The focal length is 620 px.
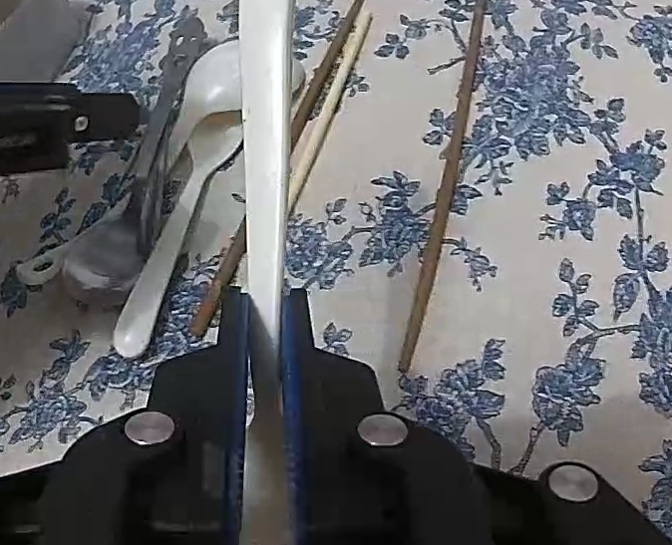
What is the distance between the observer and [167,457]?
0.078 m

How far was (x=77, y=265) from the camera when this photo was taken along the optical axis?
248mm

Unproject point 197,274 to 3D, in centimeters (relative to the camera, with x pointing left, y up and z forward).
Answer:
(5.6, -0.1, 24.6)

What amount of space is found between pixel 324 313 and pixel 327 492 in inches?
5.97

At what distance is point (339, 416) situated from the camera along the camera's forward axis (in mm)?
91

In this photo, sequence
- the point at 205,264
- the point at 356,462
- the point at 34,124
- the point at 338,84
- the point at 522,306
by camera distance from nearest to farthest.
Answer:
the point at 356,462 < the point at 34,124 < the point at 522,306 < the point at 205,264 < the point at 338,84

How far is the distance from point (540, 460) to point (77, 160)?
0.250m

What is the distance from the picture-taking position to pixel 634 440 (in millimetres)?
188

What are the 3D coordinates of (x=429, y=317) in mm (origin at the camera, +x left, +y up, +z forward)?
(-34, -17, 223)

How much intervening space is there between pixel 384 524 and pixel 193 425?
3.1 centimetres

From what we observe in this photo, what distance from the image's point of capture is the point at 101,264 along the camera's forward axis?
0.819ft

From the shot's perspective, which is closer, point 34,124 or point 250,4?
point 250,4

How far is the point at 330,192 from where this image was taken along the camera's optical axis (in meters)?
0.255

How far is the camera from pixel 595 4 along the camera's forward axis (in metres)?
0.288

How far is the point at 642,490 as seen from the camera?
0.180 m

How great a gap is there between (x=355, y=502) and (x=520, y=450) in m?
0.135

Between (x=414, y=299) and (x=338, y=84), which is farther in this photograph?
(x=338, y=84)

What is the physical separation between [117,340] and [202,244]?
5.4 cm

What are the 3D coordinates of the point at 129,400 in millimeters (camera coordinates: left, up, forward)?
(77, -51, 222)

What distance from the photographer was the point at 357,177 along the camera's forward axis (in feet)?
0.844

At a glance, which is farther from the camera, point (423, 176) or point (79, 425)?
point (423, 176)

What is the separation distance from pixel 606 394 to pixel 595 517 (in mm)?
144

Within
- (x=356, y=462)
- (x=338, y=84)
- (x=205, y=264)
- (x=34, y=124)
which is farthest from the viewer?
(x=338, y=84)
